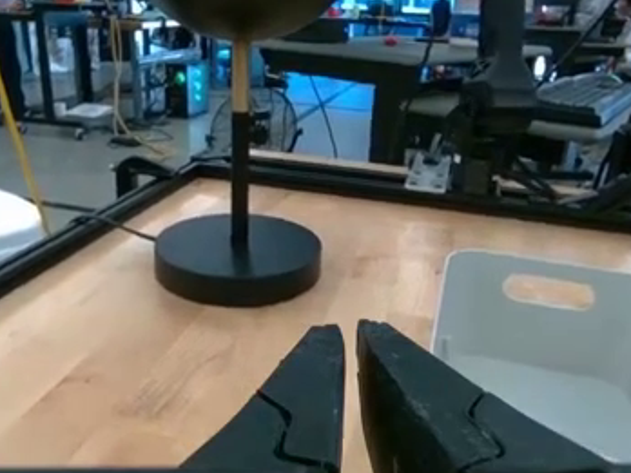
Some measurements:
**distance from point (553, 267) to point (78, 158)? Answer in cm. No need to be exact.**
I'd say 346 cm.

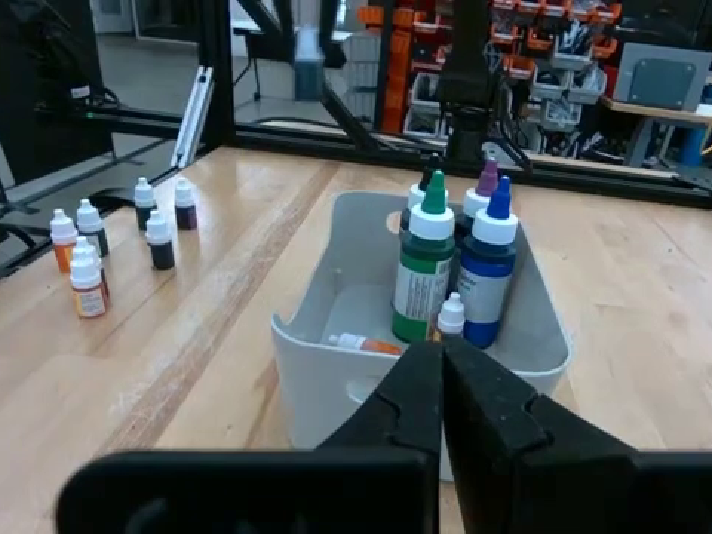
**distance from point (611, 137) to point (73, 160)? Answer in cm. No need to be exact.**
I'd say 262 cm.

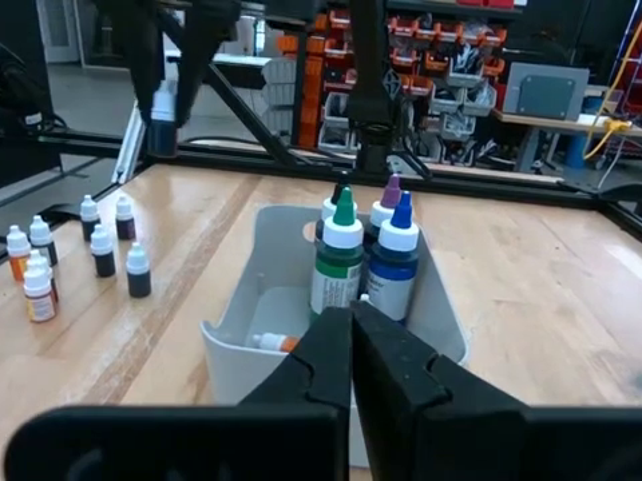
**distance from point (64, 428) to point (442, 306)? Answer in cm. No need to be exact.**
I'd say 25 cm.

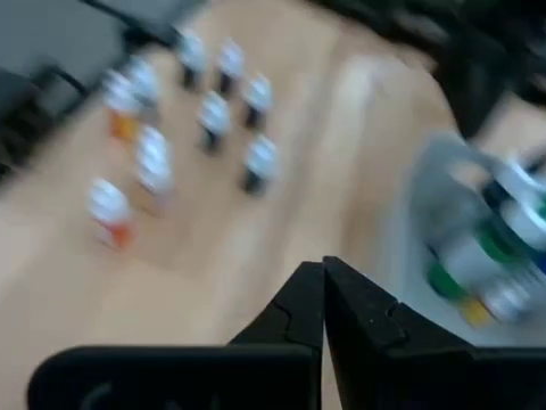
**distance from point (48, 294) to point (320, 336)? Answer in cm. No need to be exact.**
I'd say 20 cm.

